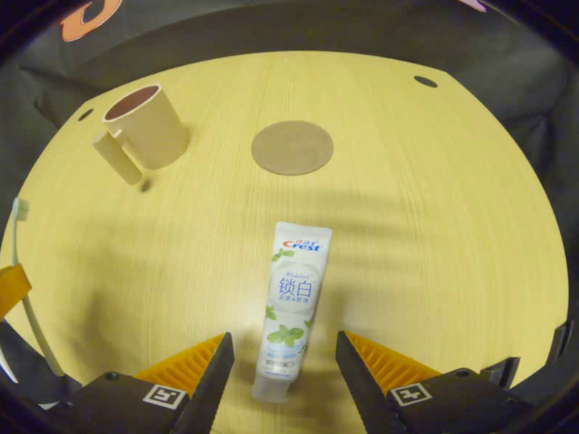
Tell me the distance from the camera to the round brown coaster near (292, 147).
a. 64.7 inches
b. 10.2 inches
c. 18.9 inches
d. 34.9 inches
b
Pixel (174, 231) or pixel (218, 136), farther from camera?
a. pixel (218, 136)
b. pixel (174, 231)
a
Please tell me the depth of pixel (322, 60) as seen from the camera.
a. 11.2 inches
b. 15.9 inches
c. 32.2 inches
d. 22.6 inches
b
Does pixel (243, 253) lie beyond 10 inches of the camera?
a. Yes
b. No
b
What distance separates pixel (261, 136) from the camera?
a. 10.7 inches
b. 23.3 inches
a
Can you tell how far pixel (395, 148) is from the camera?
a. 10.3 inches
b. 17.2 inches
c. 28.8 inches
a
